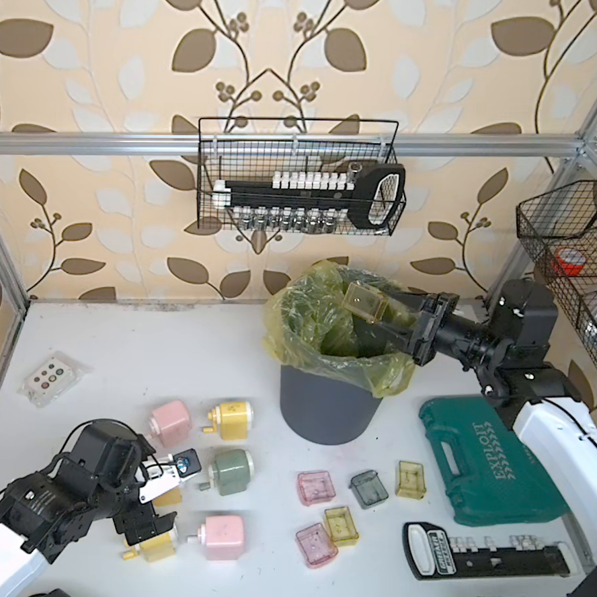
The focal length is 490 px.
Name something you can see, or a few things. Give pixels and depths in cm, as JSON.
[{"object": "grey trash bin", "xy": [320, 409], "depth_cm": 98.1}, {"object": "white button box in bag", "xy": [54, 374], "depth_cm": 105.1}, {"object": "socket set in basket", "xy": [372, 196], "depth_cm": 85.4}, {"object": "red tape roll", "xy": [568, 262], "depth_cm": 81.8}]
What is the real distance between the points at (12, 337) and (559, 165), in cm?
125.2
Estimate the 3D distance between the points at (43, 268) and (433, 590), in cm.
105.6
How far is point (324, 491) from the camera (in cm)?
92.5
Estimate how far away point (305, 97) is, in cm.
88.4
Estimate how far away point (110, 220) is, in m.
1.08
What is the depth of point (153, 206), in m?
1.05
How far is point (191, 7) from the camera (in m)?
0.78
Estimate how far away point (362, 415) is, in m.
1.00
